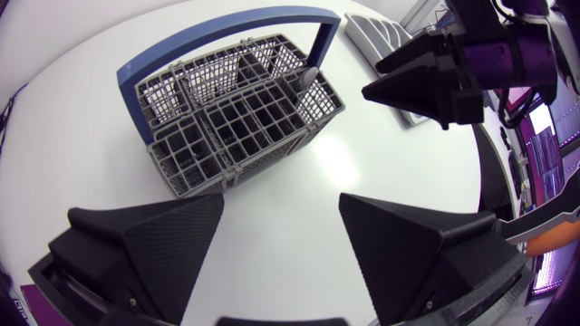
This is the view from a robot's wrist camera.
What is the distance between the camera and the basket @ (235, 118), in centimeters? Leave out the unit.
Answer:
21.5
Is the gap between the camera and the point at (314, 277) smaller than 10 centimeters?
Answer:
No.
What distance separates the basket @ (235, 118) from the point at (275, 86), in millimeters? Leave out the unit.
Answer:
59
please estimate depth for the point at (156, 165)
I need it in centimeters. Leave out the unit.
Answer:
16.5
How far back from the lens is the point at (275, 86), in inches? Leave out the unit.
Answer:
9.0
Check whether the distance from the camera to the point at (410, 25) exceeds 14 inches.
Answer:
Yes.
